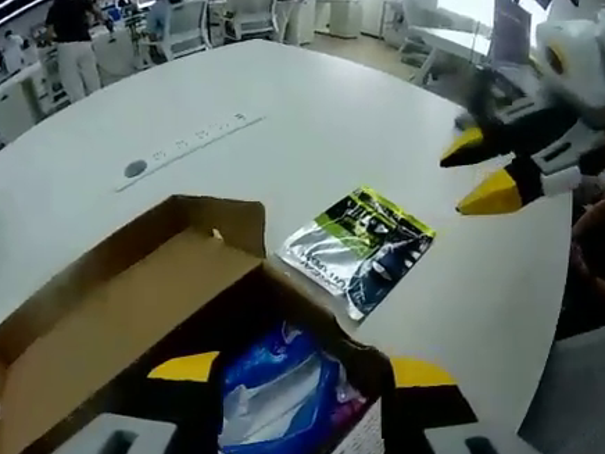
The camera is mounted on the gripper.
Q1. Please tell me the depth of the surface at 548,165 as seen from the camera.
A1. 14.1 cm.

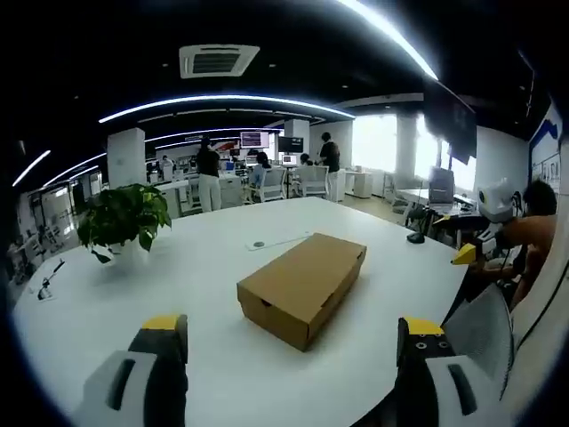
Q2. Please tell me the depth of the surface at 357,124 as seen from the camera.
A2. 450.0 cm.

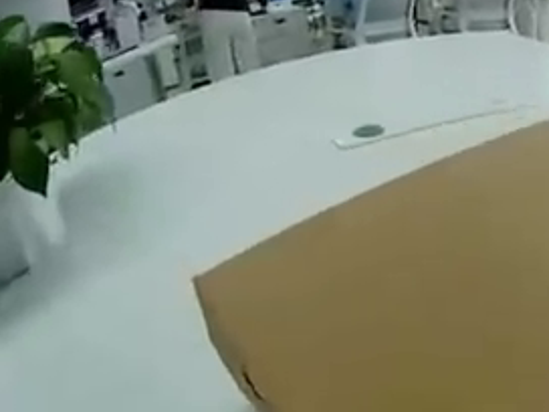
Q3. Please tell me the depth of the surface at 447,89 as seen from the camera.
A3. 62.2 cm.

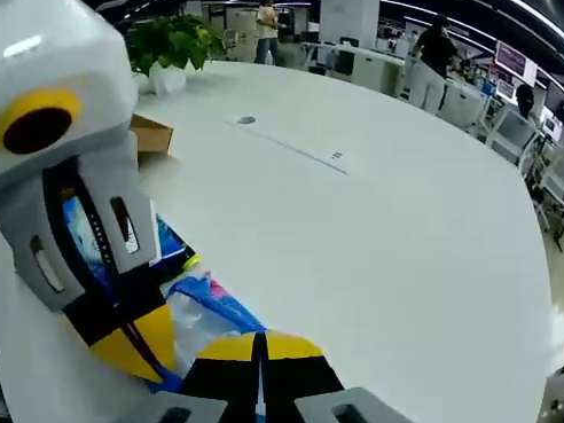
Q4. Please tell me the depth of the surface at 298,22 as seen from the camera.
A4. 457.4 cm.

